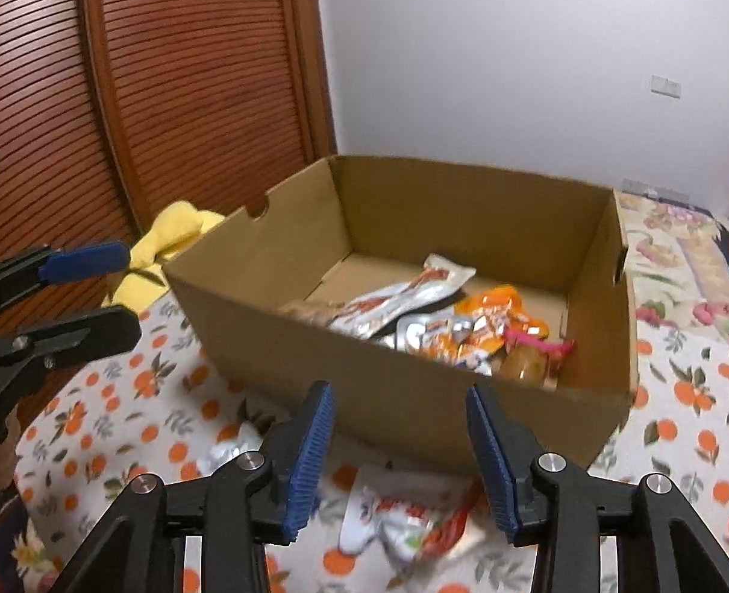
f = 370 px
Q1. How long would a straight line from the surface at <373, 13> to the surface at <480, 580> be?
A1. About 2.34 m.

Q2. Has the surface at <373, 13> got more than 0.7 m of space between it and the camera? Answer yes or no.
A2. Yes.

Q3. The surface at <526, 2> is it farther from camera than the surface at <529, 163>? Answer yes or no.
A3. No.

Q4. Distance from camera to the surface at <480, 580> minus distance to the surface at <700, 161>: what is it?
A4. About -1.10 m.

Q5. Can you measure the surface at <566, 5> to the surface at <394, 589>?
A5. About 2.12 m.

